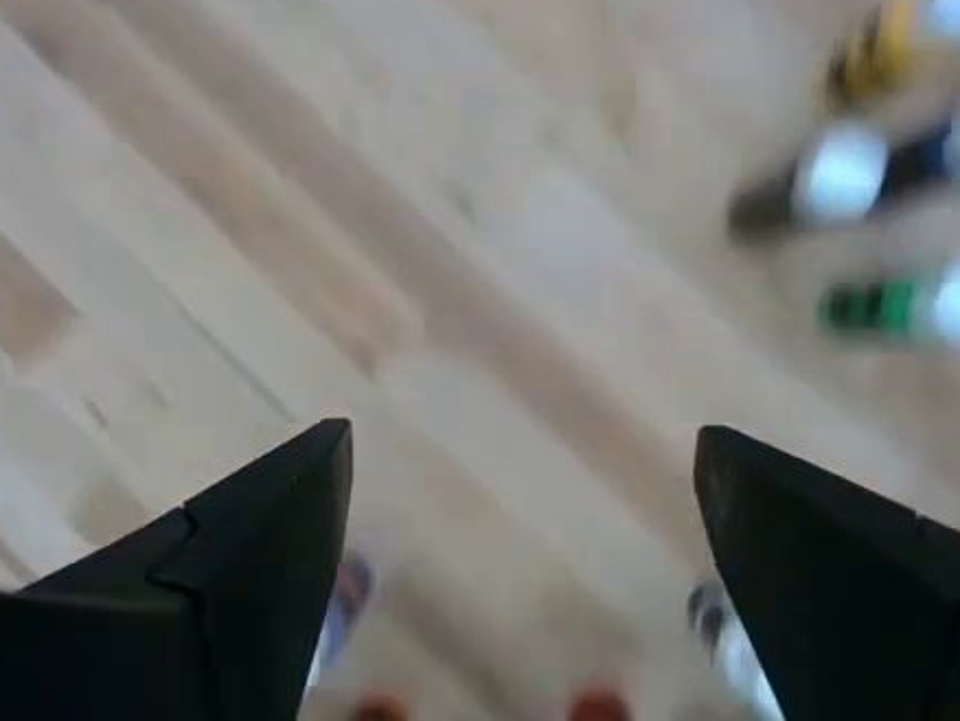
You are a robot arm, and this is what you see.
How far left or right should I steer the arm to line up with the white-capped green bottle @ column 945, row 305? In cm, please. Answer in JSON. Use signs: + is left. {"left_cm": -17.9}
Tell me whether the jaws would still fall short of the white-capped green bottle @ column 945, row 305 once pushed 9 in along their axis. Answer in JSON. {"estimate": false}
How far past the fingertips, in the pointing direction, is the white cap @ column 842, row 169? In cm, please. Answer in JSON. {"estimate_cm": 18.4}
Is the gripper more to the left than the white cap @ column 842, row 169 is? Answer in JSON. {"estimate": true}
